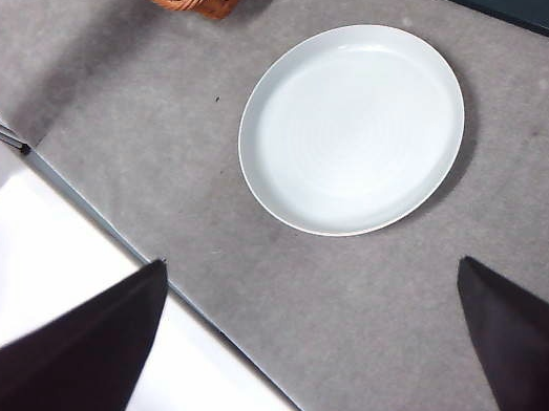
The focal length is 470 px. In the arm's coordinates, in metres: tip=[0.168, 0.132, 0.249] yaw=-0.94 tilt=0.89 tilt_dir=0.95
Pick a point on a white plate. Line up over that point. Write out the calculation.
White plate: at (353, 130)
Spot straight below the gripper: (433, 349)
Gap right in the picture ≈ -0.046 m
Gap up in the picture ≈ 0.167 m
Picture right, in the arm's axes = (cos(yaw), sin(yaw)) = (cos(-0.94), sin(-0.94)) = (0.590, -0.808)
Picture up, in the arm's axes = (-sin(yaw), cos(yaw)) = (0.808, 0.590)
Move = gap right × picture right + gap up × picture up = -0.046 × (0.590, -0.808) + 0.167 × (0.808, 0.590) = (0.108, 0.136) m
Target = tip + move = (0.168, 0.132) + (0.108, 0.136) = (0.276, 0.268) m
Distance to move = √(0.108² + 0.136²) = 0.174 m
Lined up before the move (within 0.02 m)? 0.174 ≥ 0.02, so no
